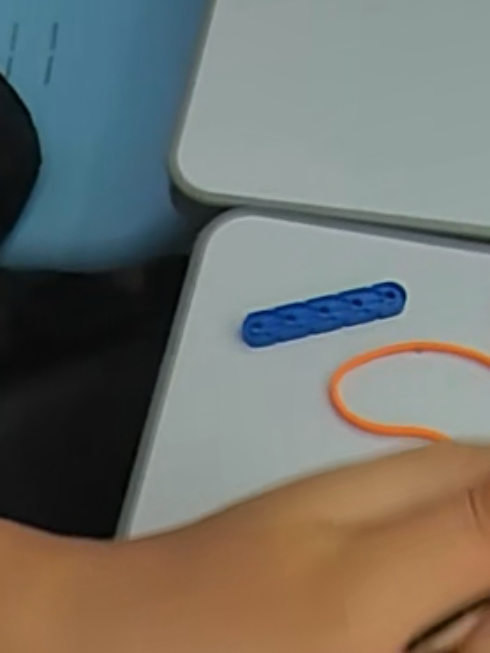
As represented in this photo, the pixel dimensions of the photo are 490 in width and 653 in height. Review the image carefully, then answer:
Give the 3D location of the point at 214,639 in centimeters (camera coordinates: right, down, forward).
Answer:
(-0.6, 5.8, 17.9)

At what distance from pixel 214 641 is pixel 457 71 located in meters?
0.729

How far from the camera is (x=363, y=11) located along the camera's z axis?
0.797 m

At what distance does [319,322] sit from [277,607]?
7.79 inches

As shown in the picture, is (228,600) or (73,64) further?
(73,64)

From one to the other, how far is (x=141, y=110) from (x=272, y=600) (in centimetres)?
72.3

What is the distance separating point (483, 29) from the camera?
2.632ft

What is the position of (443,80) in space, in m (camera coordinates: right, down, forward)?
(0.166, -0.204, 0.836)

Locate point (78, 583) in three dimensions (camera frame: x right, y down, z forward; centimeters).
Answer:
(-3.5, 5.4, 20.3)

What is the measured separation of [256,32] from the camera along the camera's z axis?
0.807 meters

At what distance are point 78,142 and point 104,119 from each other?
0.031 metres

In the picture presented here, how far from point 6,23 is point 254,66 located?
228 millimetres

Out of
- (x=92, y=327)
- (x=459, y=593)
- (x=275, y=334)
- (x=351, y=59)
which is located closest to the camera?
(x=459, y=593)

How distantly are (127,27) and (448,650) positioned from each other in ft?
2.495

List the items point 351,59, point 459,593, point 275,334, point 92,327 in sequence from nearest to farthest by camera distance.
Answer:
point 459,593
point 275,334
point 92,327
point 351,59

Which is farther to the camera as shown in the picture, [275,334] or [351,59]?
[351,59]

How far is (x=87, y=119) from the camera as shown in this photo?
0.855 m

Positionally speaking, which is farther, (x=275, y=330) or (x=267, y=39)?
(x=267, y=39)

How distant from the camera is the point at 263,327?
0.363 metres

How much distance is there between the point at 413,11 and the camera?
31.50 inches

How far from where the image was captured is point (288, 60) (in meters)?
0.825

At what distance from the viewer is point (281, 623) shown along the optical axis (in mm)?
176

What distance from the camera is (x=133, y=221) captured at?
0.805 m
